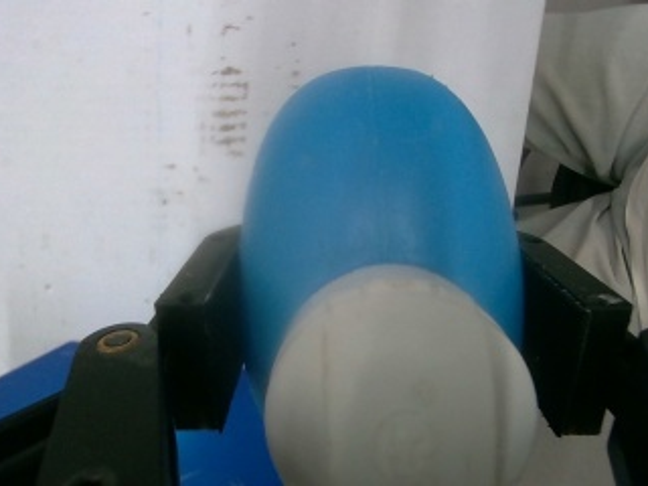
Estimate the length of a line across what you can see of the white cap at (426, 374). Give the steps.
True size ≈ 3.6 cm
Endpoints: (271, 376), (526, 373)
Size in the image = √((526 − 271)² + (376 − 373)²) = 255 px
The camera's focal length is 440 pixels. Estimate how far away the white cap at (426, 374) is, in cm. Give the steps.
Distance = focal length × true size ÷ size in the image = 440 × 3.6 ÷ 255 = 6.2 cm
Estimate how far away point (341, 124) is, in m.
0.09
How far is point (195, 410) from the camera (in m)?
0.08
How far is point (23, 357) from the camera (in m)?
0.44
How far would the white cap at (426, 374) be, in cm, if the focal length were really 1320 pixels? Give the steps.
Distance = focal length × true size ÷ size in the image = 1320 × 3.6 ÷ 255 = 18.6 cm
